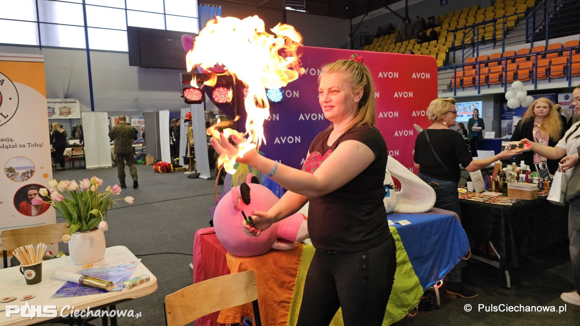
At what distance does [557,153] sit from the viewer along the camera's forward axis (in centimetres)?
279

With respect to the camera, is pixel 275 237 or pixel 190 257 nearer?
pixel 275 237

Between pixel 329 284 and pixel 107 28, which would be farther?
pixel 107 28

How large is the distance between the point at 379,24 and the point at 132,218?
17241 mm

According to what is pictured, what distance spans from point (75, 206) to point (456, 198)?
9.40 feet

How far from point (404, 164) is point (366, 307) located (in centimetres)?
305

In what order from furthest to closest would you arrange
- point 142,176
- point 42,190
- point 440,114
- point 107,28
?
1. point 107,28
2. point 142,176
3. point 440,114
4. point 42,190

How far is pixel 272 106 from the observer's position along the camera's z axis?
3.27m

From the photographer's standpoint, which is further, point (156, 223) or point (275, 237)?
point (156, 223)

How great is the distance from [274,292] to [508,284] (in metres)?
2.29

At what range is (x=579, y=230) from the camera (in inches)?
100

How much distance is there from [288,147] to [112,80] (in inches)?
525

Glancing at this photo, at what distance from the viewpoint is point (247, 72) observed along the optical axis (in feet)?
4.85

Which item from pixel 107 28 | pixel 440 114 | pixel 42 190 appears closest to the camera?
pixel 42 190

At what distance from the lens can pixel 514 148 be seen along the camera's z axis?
9.86ft

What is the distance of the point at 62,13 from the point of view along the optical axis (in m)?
13.0

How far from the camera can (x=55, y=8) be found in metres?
12.9

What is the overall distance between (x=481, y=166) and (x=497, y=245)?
0.99 m

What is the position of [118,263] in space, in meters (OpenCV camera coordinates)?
(-0.97, 0.57, 2.04)

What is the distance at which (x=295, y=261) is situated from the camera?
2230 mm

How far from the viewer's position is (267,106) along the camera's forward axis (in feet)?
4.73

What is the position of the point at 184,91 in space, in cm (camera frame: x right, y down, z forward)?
(-95, -65, 329)

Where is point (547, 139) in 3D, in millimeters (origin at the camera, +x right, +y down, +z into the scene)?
(2752, -251, 3867)
